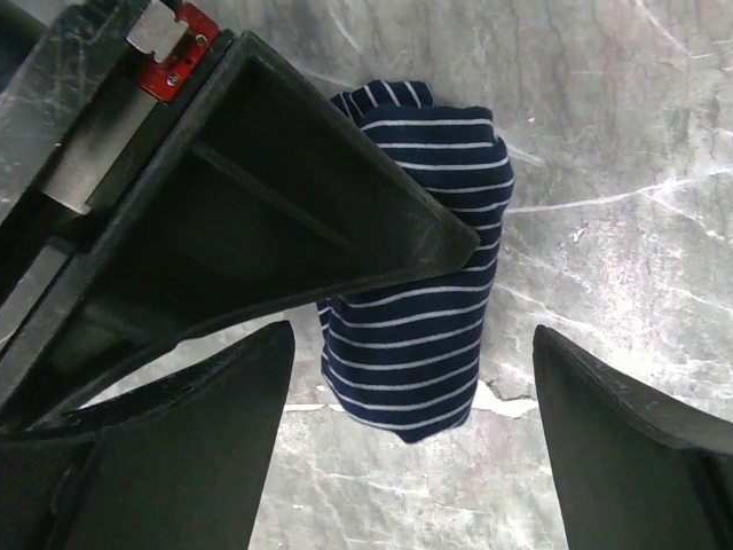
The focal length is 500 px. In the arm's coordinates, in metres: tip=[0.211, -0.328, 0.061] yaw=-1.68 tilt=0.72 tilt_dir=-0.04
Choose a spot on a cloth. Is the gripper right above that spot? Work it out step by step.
Cloth: pixel (402, 331)
Where the gripper would land: (412, 336)
Error right in the image ~ -0.003 m
Error up in the image ~ 0.002 m
Image right, in the arm's axes = (cos(yaw), sin(yaw)) = (cos(-1.68), sin(-1.68)) = (-0.109, -0.994)
Image up, in the arm's axes = (-sin(yaw), cos(yaw)) = (0.994, -0.109)
Move = error right * image right + error up * image up = -0.003 * (-0.109, -0.994) + 0.002 * (0.994, -0.109) = (0.002, 0.003) m
New position = tip + move = (0.211, -0.328) + (0.002, 0.003) = (0.213, -0.325) m
Length of the move = sqrt(0.002**2 + 0.003**2) = 0.004 m
Lined up (within 0.02 m)? 0.004 < 0.02, so yes
